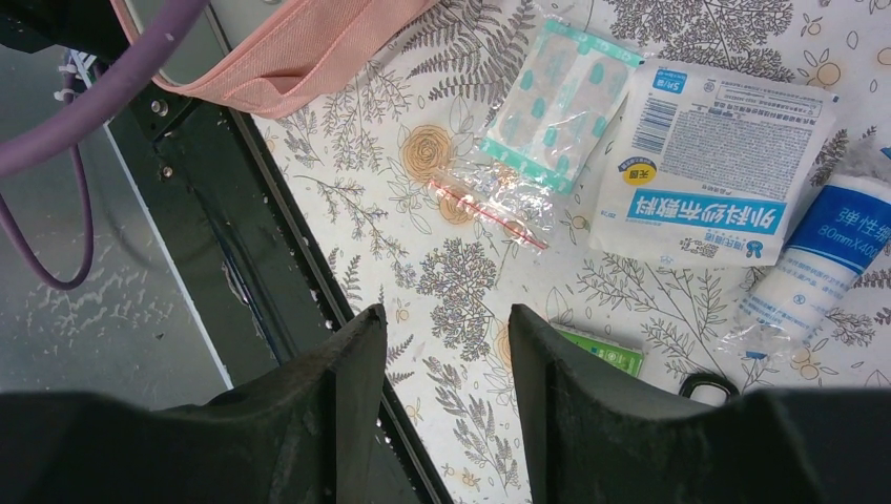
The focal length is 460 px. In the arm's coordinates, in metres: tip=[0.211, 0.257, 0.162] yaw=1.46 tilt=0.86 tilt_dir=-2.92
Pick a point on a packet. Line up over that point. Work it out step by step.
Packet: at (722, 135)
Where the gripper would land: (537, 268)
Offset right in the picture ≈ 0.100 m
Offset up in the picture ≈ 0.075 m
Picture right, in the arm's axes = (cos(yaw), sin(yaw)) = (cos(1.46), sin(1.46)) = (0.111, 0.994)
Picture up, in the arm's axes = (-sin(yaw), cos(yaw)) = (-0.994, 0.111)
Move = offset right × picture right + offset up × picture up = 0.100 × (0.111, 0.994) + 0.075 × (-0.994, 0.111) = (-0.063, 0.108) m
Target = tip + move = (0.211, 0.257) + (-0.063, 0.108) = (0.148, 0.365) m
Distance to move = √((-0.063)² + 0.108²) = 0.125 m
Already lined up (within 0.02 m)? 0.125 ≥ 0.02, so no
